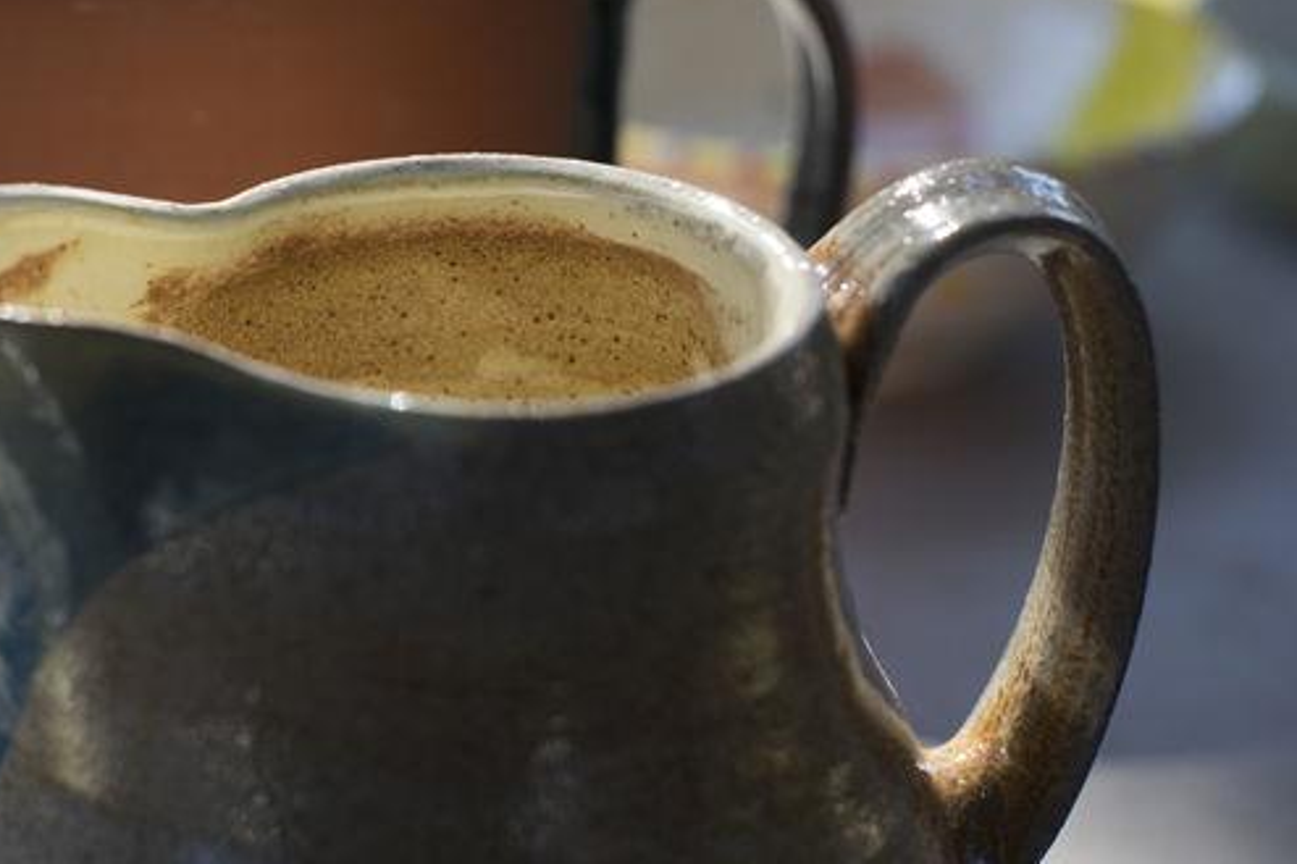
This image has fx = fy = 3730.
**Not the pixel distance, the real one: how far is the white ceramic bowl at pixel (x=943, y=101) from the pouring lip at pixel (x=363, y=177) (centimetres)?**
36.4 cm

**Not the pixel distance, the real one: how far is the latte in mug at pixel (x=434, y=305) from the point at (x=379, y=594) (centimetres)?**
6.7 cm

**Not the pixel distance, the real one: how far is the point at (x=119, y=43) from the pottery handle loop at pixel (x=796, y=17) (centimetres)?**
11.3 cm

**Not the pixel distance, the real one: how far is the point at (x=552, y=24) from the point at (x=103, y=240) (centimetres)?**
10.8 cm

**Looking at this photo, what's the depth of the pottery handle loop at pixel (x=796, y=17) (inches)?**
21.4 in

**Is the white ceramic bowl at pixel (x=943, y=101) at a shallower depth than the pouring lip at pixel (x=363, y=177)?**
no

